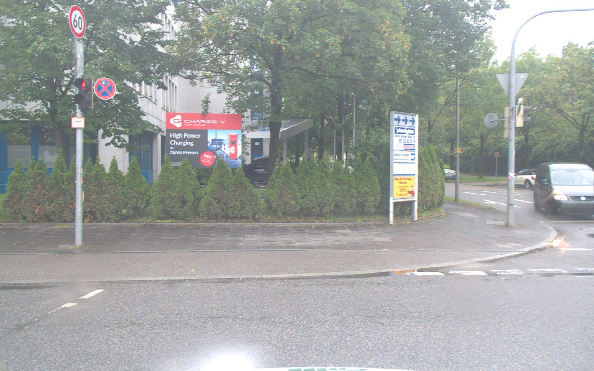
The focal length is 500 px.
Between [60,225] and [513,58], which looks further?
[513,58]

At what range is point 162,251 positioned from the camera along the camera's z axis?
9.29 meters

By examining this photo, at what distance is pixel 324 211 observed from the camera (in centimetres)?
1293

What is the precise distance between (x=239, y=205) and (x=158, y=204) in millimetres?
1983

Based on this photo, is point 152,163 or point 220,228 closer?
point 220,228

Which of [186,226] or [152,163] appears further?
[152,163]

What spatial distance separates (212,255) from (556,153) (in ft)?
175

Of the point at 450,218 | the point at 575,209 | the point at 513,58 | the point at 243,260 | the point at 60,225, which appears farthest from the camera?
the point at 575,209

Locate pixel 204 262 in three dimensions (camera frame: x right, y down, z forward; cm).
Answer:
(-167, 131, 854)

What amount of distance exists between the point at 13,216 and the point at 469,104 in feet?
72.0

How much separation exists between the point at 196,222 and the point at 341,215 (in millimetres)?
3695

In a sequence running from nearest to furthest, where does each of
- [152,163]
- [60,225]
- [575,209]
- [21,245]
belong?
[21,245] → [60,225] → [575,209] → [152,163]

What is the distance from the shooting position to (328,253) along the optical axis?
931 centimetres

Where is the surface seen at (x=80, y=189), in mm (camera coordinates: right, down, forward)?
(-5325, 157, 12038)

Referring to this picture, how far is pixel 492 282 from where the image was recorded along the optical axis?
7.23 meters

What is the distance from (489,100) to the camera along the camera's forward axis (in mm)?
27585

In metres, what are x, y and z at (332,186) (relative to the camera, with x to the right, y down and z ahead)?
(0.79, 0.10, 12.84)

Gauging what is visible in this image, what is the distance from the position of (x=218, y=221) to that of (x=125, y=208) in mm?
2289

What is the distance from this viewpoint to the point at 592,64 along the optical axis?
3134cm

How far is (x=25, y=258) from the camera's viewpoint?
8855mm

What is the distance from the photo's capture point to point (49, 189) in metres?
12.0

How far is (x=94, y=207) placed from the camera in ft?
39.8

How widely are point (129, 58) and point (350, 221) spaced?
6.64 metres
